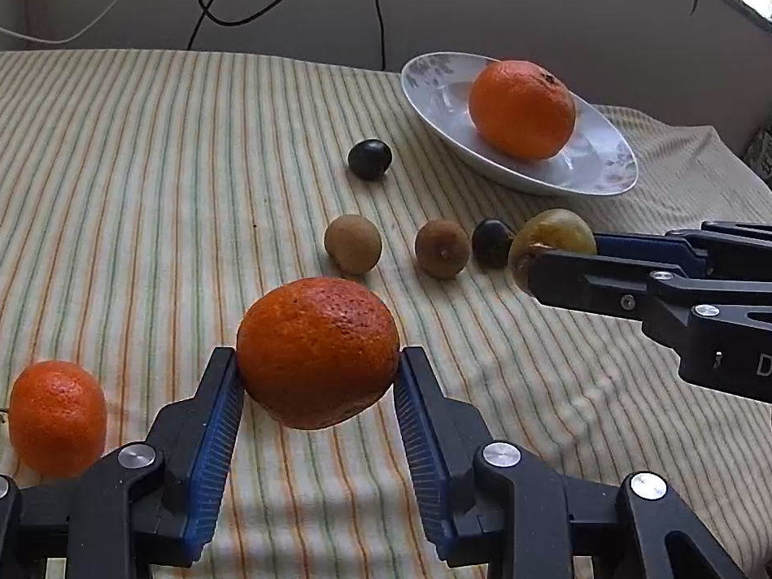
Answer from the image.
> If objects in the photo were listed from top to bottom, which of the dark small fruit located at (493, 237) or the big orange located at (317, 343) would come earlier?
The dark small fruit.
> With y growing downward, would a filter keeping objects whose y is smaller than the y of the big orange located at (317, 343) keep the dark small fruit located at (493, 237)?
Yes.
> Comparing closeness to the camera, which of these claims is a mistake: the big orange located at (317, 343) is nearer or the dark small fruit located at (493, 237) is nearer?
The dark small fruit is nearer.
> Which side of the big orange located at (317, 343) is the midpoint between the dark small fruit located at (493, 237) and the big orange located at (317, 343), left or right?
Right.
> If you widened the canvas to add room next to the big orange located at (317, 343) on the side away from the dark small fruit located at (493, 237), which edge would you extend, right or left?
Left.
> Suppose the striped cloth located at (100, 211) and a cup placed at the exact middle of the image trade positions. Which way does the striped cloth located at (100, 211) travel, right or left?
Right.
